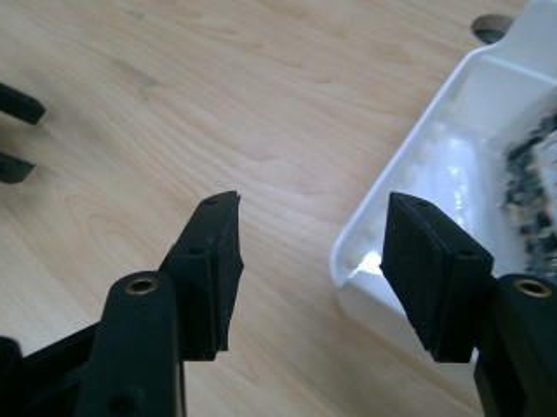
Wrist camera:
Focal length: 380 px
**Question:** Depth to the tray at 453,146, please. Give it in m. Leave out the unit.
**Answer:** 0.289

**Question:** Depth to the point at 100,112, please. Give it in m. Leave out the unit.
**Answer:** 0.338

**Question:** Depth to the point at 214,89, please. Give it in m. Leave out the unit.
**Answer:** 0.341

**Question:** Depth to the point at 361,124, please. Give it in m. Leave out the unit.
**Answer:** 0.312

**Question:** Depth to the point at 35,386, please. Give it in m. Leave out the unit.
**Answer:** 0.063

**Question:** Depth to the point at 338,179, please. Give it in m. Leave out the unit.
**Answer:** 0.288

